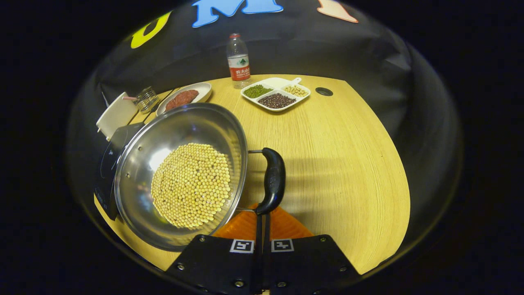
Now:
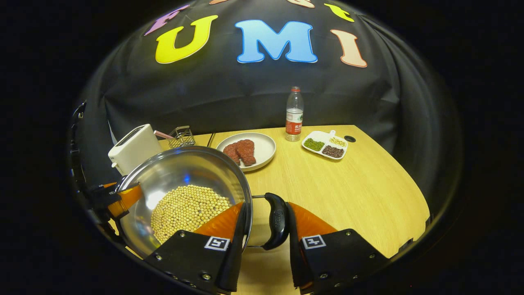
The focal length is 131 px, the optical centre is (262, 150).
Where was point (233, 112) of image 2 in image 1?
[192, 69]
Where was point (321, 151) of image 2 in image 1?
[257, 99]
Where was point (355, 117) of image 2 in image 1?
[346, 72]
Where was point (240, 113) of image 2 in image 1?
[199, 68]
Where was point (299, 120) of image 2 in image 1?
[239, 65]
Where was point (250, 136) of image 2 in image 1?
[197, 86]
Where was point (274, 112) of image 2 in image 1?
hidden
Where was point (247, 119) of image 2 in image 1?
[206, 73]
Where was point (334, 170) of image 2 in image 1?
[262, 125]
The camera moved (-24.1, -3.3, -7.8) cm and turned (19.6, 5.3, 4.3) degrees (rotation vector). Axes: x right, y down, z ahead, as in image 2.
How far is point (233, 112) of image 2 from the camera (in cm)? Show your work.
Same point in image 1: (192, 69)
Lens distortion: too large to triangulate
Depth ≈ 56.3 cm
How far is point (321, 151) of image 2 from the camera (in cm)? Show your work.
Same point in image 1: (257, 99)
Lens distortion: too large to triangulate
Depth ≈ 40.3 cm
